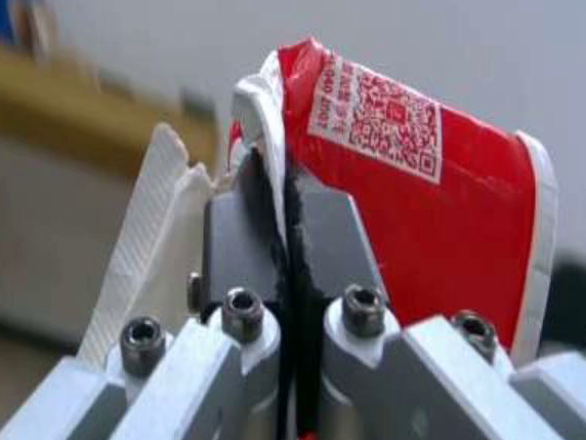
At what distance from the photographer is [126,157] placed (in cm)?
160.9

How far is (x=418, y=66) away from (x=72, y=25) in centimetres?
128.8

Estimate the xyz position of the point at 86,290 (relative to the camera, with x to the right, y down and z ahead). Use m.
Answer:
(-0.737, 0.190, 1.712)

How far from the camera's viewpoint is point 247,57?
179.1cm

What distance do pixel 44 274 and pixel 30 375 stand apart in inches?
12.42

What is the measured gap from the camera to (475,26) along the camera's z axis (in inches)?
79.24

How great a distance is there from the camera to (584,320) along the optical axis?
2240mm

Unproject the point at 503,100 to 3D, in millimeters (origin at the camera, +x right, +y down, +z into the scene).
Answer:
(821, -360, 2080)

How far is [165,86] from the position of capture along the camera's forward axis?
1725mm

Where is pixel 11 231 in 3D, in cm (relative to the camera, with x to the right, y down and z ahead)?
(-97.9, 3.1, 162.6)

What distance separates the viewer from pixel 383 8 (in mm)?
1908

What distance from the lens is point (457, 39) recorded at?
2.000 metres

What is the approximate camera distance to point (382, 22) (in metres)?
1.914

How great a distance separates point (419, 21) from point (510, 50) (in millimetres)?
393

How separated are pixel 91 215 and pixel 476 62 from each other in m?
1.529

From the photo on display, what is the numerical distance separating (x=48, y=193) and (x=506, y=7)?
1.809 meters

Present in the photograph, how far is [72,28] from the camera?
1.622 metres
